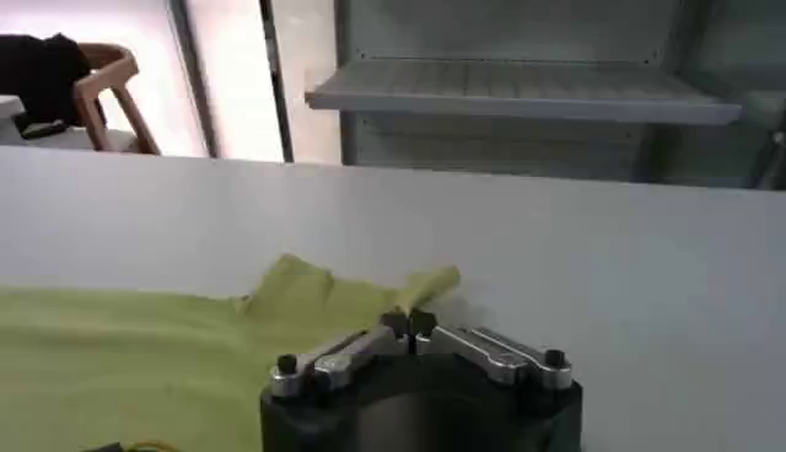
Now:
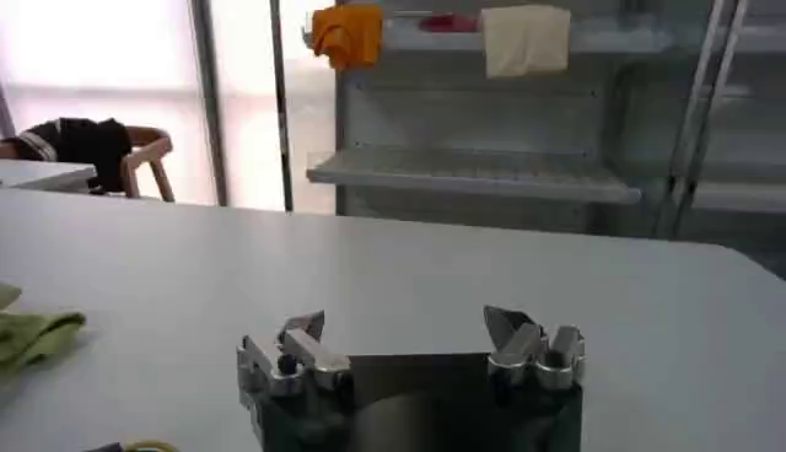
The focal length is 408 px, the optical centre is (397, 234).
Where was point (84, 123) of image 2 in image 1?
[24, 41]
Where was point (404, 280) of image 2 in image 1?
[514, 307]
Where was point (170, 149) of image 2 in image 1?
[135, 70]
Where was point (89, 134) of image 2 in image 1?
[32, 55]
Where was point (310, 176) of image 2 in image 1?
[309, 100]
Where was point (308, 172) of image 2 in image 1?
[307, 96]
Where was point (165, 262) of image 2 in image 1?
[85, 276]
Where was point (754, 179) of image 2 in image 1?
out of view
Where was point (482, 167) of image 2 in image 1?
[524, 82]
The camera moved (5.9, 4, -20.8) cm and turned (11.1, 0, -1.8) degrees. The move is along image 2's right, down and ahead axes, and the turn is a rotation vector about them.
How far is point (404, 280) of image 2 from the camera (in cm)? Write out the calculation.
In image 1: (514, 307)
Lens distortion: small
Without the rotation = (514, 307) rotated by (-11.1, 0, 1.8) degrees = (517, 397)
Parallax in y = 397 − 280 = 117 px
Pixels from centre = 397 − 234 = 163 px
Depth = (focal length × move down − pixels from centre × move ahead) ÷ parallax = (408 × 4 − 163 × (-20.8)) ÷ 117 = (1632 − (-3390.4)) ÷ 117 = 5022.4 ÷ 117 = 42.9 cm
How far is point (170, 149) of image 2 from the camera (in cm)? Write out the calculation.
In image 1: (135, 70)
Lens distortion: small
Without the rotation = (135, 70) rotated by (-11.1, 0, 1.8) degrees = (154, 149)
Parallax in x = 154 − 170 = -16 px
Pixels from centre = 154 − 397 = -243 px
Depth = (focal length × move right − pixels from centre × move ahead) ÷ parallax = (408 × 5.9 − (-243) × (-20.8)) ÷ (-16) = (2407.2 − 5054.4) ÷ (-16) = -2647.2 ÷ (-16) = 165.4 cm
